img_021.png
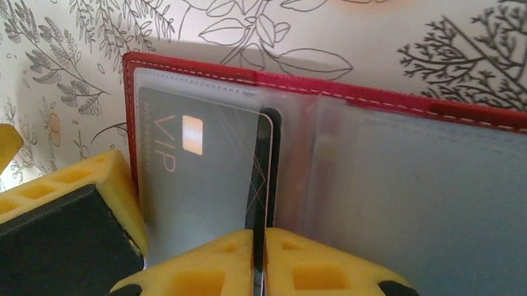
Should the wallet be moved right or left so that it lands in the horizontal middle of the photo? left
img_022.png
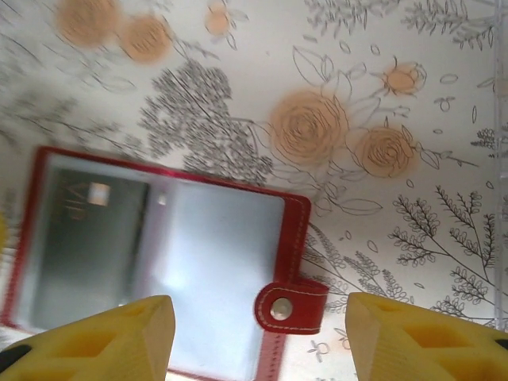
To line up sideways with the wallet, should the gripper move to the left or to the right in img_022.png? left
